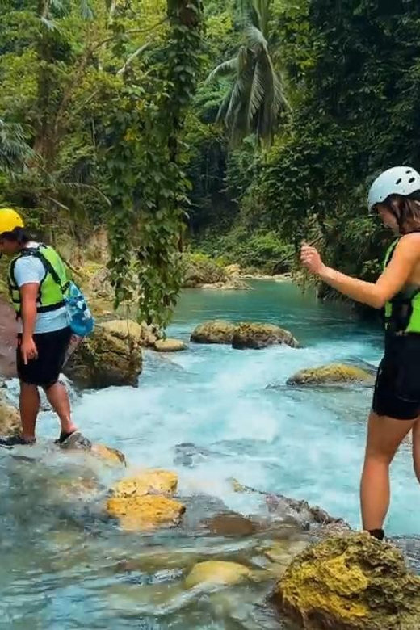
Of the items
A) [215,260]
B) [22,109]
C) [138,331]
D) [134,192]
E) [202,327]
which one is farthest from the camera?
[215,260]

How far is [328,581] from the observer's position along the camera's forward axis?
2.79 m

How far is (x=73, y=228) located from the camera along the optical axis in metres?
22.2

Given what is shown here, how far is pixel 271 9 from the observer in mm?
20453

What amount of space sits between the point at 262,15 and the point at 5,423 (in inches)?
899

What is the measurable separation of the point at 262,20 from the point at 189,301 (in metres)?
10.2

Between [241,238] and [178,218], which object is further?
[241,238]

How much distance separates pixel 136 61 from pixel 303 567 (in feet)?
47.7

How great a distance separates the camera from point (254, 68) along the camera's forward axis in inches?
1092

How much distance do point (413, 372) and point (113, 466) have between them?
2.61 m

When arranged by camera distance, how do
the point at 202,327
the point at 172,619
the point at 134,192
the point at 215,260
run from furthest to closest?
the point at 215,260 > the point at 202,327 > the point at 134,192 > the point at 172,619

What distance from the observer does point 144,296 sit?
629 cm

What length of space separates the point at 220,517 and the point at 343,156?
1074 cm

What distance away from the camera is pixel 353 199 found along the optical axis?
14.5 meters

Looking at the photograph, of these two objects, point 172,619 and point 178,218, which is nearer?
point 172,619

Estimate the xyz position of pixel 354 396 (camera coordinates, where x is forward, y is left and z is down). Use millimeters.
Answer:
(9141, -1716, 966)

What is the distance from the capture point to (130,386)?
9.57 meters

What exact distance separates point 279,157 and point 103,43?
20.8 feet

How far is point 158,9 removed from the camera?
814 inches

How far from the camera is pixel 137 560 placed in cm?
347

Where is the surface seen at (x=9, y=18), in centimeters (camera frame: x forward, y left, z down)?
(1909, 499, -736)

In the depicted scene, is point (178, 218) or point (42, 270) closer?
point (42, 270)

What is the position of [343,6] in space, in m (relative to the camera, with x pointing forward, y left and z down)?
(14.05, -2.45, -5.65)
